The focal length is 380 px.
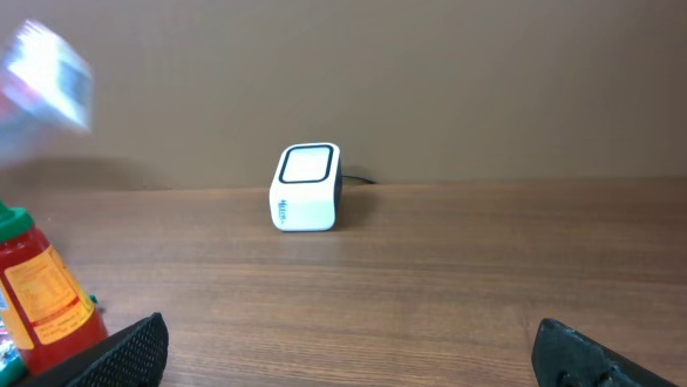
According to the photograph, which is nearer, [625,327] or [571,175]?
[625,327]

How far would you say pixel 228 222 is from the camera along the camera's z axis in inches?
22.83

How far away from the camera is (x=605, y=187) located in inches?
21.47

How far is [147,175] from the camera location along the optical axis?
72.9 cm

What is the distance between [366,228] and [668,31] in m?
0.460

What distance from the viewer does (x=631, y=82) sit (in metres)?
0.505

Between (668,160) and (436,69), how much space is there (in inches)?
14.24

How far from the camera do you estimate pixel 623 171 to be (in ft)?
1.830

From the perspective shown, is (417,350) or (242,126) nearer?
(417,350)

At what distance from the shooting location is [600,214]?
481 mm

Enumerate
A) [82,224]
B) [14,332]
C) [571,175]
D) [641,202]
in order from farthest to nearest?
[82,224] > [571,175] > [641,202] > [14,332]

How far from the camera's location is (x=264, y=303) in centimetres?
39.8

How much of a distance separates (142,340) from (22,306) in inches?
11.68

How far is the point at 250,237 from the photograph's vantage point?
530 mm

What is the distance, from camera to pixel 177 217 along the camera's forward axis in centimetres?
61.3

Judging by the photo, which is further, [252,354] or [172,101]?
[172,101]

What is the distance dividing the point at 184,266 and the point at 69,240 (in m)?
0.243

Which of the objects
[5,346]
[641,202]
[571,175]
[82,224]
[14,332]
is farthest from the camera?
[82,224]

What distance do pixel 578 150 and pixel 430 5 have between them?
0.304 metres

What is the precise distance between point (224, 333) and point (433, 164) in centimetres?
40.0

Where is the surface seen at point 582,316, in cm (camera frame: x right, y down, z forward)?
(21.2, 10.9, 33.1)

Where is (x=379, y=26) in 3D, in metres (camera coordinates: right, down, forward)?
(0.051, -0.236, 0.536)

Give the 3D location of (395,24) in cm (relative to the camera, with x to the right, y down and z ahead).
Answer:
(7.3, -23.7, 53.1)
